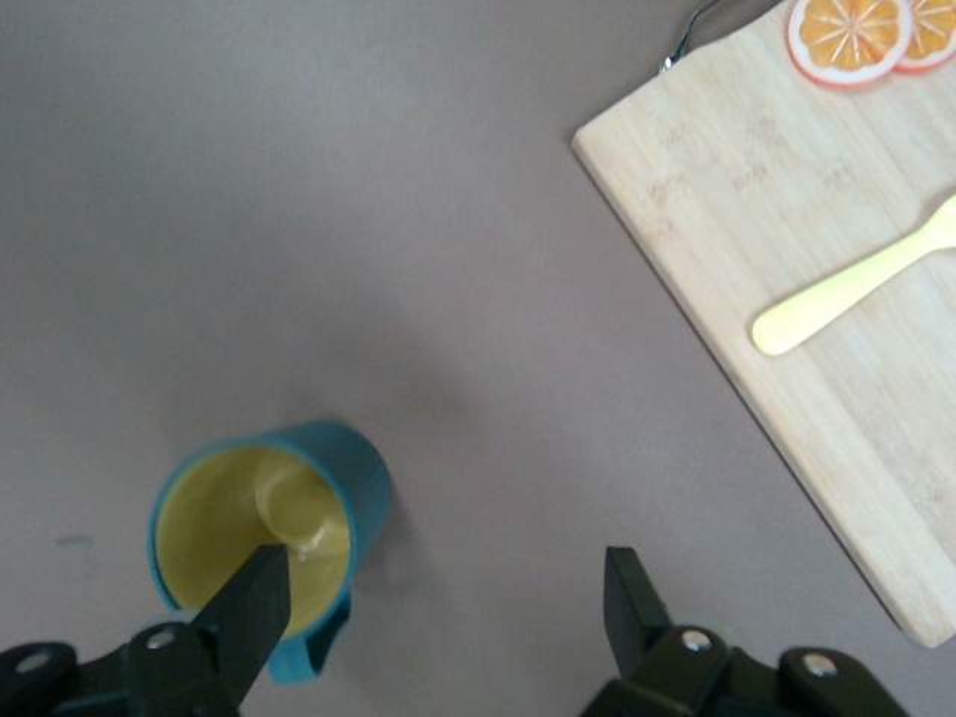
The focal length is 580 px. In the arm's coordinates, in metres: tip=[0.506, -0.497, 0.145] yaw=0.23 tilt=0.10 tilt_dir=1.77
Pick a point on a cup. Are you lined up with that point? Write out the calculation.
Cup: pixel (306, 486)
Going straight down, the gripper lands at: (464, 481)
Error right in the picture ~ -0.085 m
Error up in the picture ~ -0.001 m
Picture right, in the arm's axes = (cos(yaw), sin(yaw)) = (cos(0.23), sin(0.23)) = (0.974, 0.228)
Picture up, in the arm's axes = (-sin(yaw), cos(yaw)) = (-0.228, 0.974)
Move = error right * picture right + error up * picture up = -0.085 * (0.974, 0.228) + (-0.001) * (-0.228, 0.974) = (-0.083, -0.020) m
Goal = tip + move = (0.506, -0.497) + (-0.083, -0.020) = (0.423, -0.517) m
Distance to move = sqrt((-0.083)**2 + (-0.020)**2) = 0.085 m
Lined up (within 0.02 m)? 0.085 >= 0.02, so no
